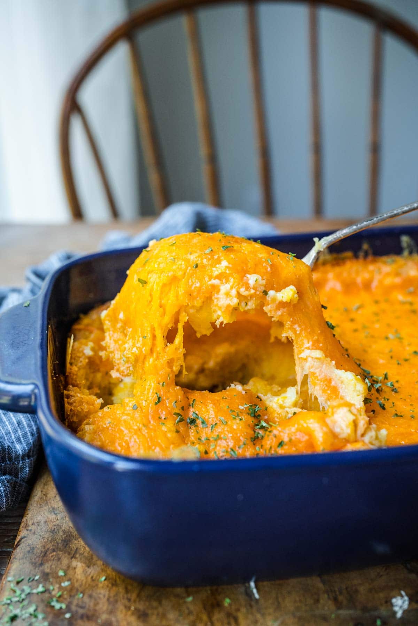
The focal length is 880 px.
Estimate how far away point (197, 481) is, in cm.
35.4
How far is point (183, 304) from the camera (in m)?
0.431
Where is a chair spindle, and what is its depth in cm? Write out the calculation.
Location: (201, 109)
Endpoints: (188, 11), (214, 205)
Size in the image = sqrt((214 - 188)^2 + (205 - 11)^2) = 196 px
Physical size ≈ 20.0 cm
Distance from the camera = focal length * physical size / size in the image = 880 * 20.0 / 196 = 89.8 cm
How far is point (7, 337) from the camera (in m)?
0.414
